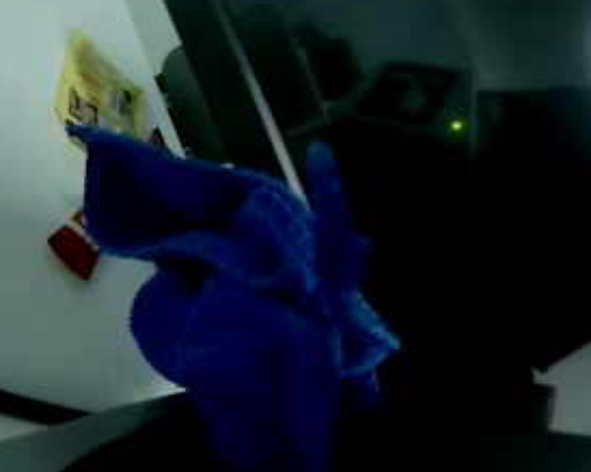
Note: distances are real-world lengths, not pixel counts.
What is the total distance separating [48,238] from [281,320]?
0.390ft

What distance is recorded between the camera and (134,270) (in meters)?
0.172

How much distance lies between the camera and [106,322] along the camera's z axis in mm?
140

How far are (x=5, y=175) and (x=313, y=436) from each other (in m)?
0.156

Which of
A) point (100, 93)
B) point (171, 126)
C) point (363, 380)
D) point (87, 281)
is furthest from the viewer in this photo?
point (171, 126)

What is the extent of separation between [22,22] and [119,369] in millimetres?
205

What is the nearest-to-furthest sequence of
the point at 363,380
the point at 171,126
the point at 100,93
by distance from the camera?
the point at 363,380 < the point at 100,93 < the point at 171,126

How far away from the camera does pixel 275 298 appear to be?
0.275 ft

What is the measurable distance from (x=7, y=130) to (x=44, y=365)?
0.356 feet

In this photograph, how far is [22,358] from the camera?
0.093m

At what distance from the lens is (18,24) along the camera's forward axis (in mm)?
128

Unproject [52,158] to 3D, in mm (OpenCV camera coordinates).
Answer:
(-124, -41, 139)

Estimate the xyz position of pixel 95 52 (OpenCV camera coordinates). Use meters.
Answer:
(-0.147, -0.139, 0.199)

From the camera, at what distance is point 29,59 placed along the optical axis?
13.4 centimetres

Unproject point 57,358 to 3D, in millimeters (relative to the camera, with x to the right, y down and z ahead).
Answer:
(-96, 50, 107)

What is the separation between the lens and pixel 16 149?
0.386 feet

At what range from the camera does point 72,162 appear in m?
0.152

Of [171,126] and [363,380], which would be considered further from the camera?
[171,126]

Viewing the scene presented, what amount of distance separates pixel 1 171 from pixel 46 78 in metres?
0.076

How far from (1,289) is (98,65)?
18.3 cm

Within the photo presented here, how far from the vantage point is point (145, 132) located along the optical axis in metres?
0.236

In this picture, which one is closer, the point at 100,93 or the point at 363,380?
the point at 363,380
